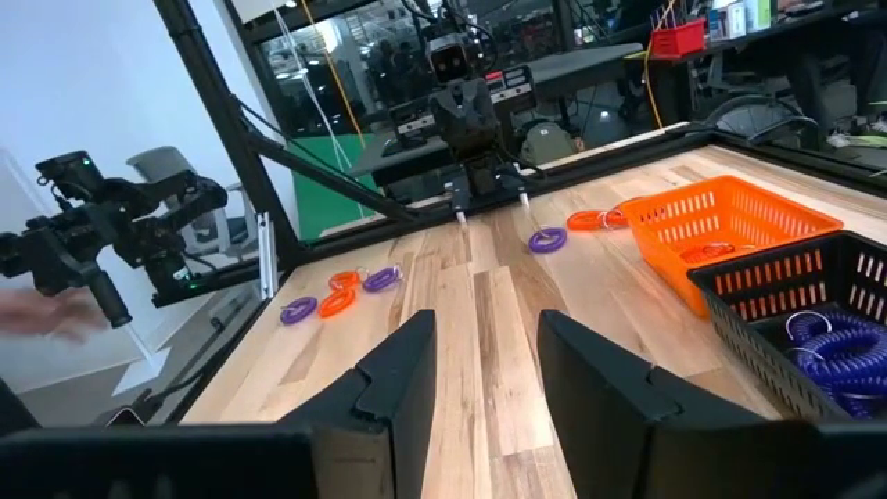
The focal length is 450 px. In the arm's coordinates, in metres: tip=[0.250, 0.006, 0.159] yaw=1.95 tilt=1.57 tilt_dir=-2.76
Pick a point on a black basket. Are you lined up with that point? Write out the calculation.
Black basket: at (821, 275)
Going straight down, the gripper lands: below the image
Gap right in the image ≈ 0.214 m
Gap up in the image ≈ 0.192 m
Image right, in the arm's axes = (cos(yaw), sin(yaw)) = (cos(1.95), sin(1.95)) = (-0.370, 0.929)
Image up, in the arm's axes = (-sin(yaw), cos(yaw)) = (-0.929, -0.370)
Move = gap right * image right + gap up * image up = 0.214 * (-0.370, 0.929) + 0.192 * (-0.929, -0.370) = (-0.258, 0.128) m
Goal = tip + move = (0.250, 0.006) + (-0.258, 0.128) = (-0.008, 0.134) m
Length of the move = sqrt((-0.258)^2 + 0.128^2) = 0.288 m
Lined up (within 0.02 m)? 0.288 >= 0.02, so no
